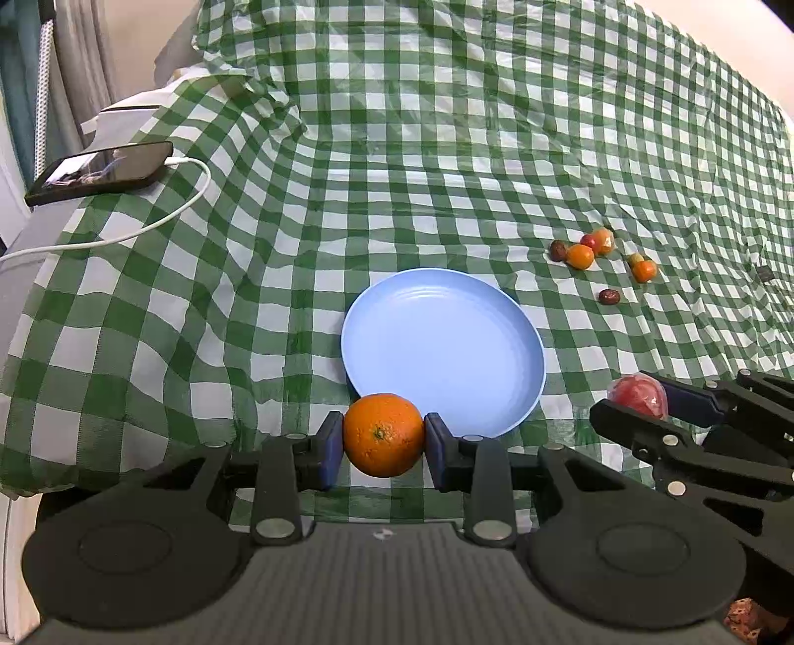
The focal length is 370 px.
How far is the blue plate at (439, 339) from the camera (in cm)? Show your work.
True size: about 20.1 cm
Edges: (350, 307), (542, 389)
Apparent size = sqrt((542 - 350)^2 + (389 - 307)^2) = 209 px
Depth = focal length * true size / apparent size = 370 * 20.1 / 209 = 35.6 cm
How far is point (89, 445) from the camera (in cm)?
14.8
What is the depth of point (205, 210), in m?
0.33
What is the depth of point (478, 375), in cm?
34.9
